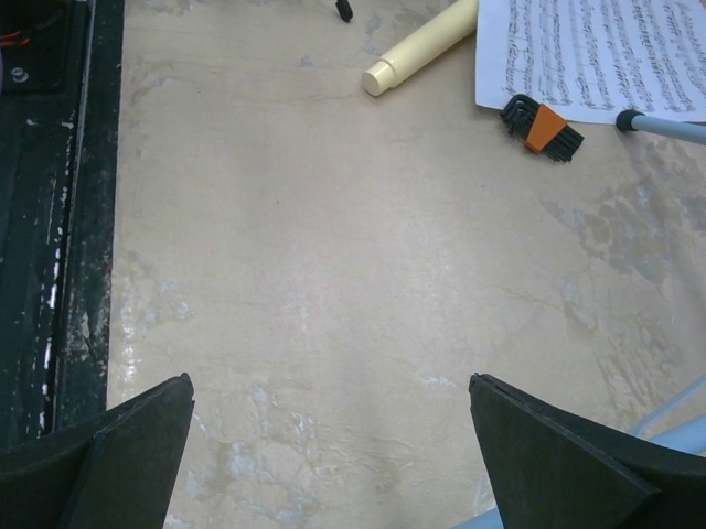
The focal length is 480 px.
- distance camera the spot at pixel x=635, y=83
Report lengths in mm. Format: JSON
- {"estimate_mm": 506}
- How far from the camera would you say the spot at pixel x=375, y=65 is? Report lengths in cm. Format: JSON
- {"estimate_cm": 45.0}
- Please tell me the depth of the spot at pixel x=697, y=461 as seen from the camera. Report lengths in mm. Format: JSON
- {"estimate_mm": 75}
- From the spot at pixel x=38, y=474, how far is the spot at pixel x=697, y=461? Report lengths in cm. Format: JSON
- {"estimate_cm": 10.0}
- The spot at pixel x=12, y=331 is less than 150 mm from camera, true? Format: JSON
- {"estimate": false}
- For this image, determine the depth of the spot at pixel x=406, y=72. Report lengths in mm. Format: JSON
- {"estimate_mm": 459}
